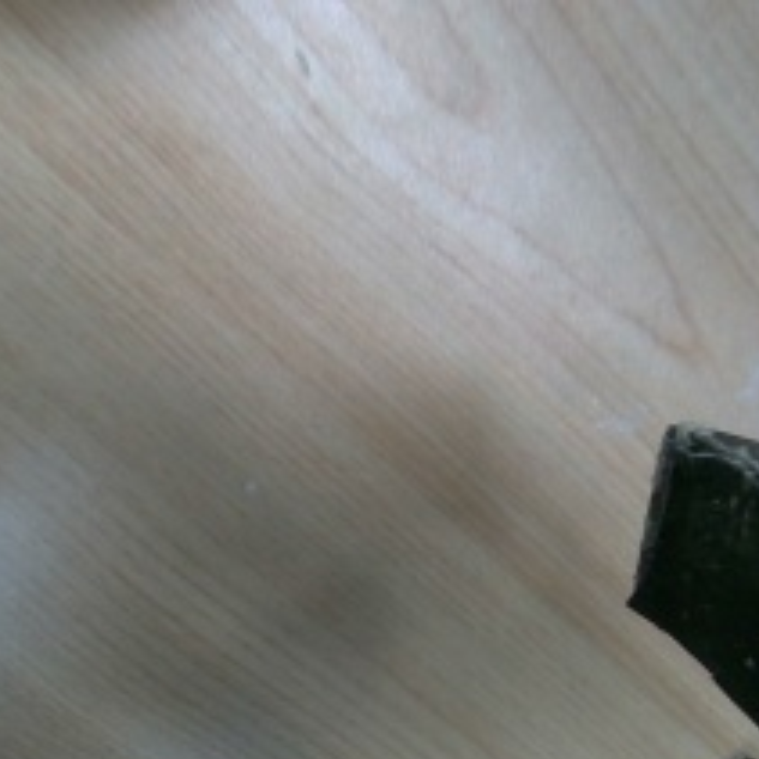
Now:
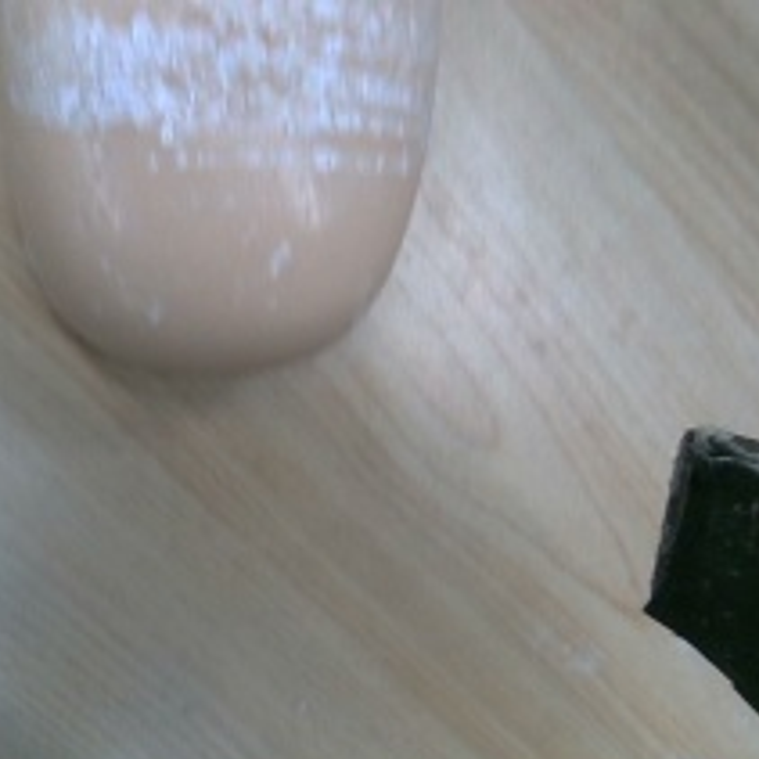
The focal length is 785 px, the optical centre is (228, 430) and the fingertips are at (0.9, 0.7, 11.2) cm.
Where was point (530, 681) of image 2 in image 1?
[550, 450]
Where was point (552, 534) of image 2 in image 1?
[567, 237]
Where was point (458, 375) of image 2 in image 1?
[425, 10]
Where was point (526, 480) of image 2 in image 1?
[527, 158]
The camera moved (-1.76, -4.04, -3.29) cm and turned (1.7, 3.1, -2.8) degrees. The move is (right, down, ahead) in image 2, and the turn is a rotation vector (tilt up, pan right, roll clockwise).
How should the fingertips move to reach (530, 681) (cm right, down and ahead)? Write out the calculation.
Match in image 1: (550, 450)
Lens distortion: small
With the camera's turn undone = (550, 450) rotated by (-1.7, -3.1, 2.8) degrees = (500, 487)
Shift in y = 487 − 681 = -194 px
Pixels from centre = 487 − 430 = 57 px
Depth = (focal length × move down − pixels from centre × move ahead) / shift = (785 × (-4.04) − 57 × (-3.29)) / (-194) = (-3171.4 − (-187.53)) / (-194) = -2983.87 / (-194) = 15.4 cm
Right of the camera = (x − centre x) × depth / focal length = (530 − 228) × 15.4 / 785 = 5.9 cm
Down from the camera = (y − centre y) × depth / focal length = (681 − 430) × 15.4 / 785 = 4.9 cm
Offset = (right, down, depth) − fingertips = (5.9, 4.9, 15.4) − (0.9, 0.7, 11.2) = (5.0, 4.2, 4.2) cm
Between the fingers? no
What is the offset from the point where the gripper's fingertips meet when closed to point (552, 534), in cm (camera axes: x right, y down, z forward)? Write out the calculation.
Match in image 1: (567, 237)
Lens distortion: small
With the camera's turn undone = (567, 237) rotated by (-1.7, -3.1, 2.8) degrees = (524, 281)
Shift in y = 281 − 534 = -253 px
Pixels from centre = 281 − 430 = -149 px
Depth = (focal length × move down − pixels from centre × move ahead) / shift = (785 × (-4.04) − (-149) × (-3.29)) / (-253) = (-3171.4 − 490.21) / (-253) = -3661.61 / (-253) = 14.5 cm
Right of the camera = (x − centre x) × depth / focal length = (552 − 228) × 14.5 / 785 = 6.0 cm
Down from the camera = (y − centre y) × depth / focal length = (534 − 430) × 14.5 / 785 = 1.9 cm
Offset = (right, down, depth) − fingertips = (6.0, 1.9, 14.5) − (0.9, 0.7, 11.2) = (5.1, 1.2, 3.3) cm
Between the fingers? no
